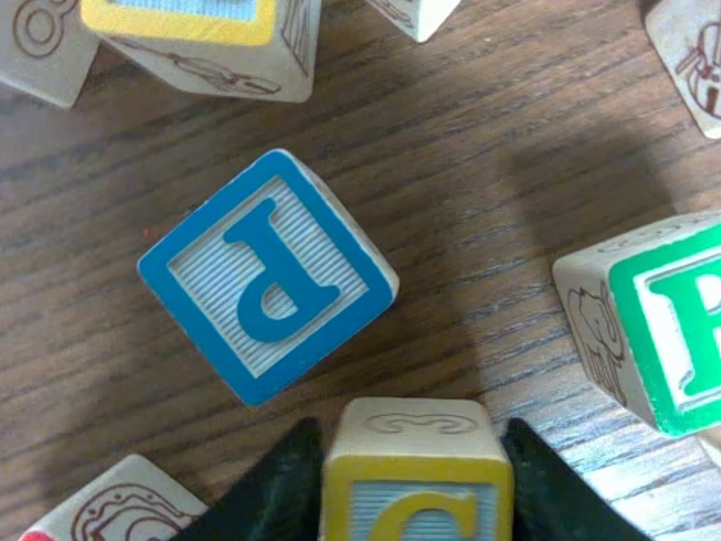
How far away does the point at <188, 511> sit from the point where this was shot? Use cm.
Estimated at 10.5 centimetres.
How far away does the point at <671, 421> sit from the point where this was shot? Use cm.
Estimated at 7.2 centimetres.
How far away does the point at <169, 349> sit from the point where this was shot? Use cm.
Estimated at 11.1 centimetres.
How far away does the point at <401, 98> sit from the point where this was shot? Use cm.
Estimated at 10.4 centimetres.
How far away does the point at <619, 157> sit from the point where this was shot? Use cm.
Estimated at 10.0 centimetres.
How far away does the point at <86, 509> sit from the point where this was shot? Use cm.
Estimated at 9.0 centimetres.
